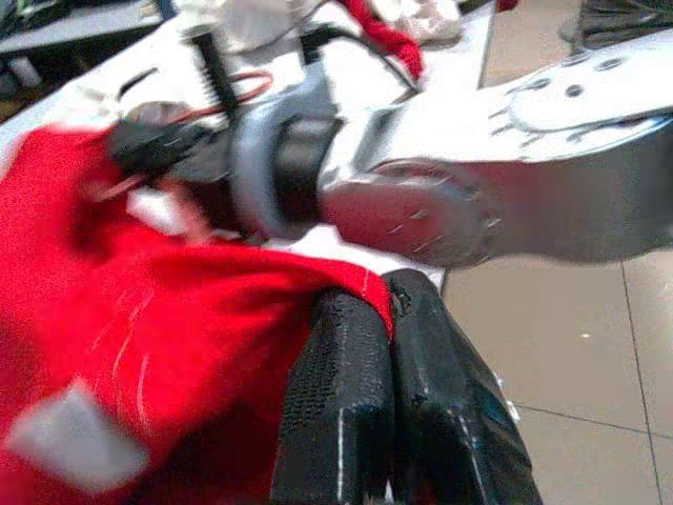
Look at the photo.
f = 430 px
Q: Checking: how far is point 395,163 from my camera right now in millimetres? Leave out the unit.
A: 146
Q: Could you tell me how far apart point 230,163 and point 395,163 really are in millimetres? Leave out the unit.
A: 66
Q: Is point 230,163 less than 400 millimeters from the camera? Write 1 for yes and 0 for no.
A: 1
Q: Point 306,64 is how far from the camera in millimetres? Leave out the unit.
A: 205
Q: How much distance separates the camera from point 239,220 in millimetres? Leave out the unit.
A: 182
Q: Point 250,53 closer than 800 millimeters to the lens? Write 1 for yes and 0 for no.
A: 1
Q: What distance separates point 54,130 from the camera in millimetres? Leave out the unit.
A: 223
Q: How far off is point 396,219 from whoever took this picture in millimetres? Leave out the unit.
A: 160
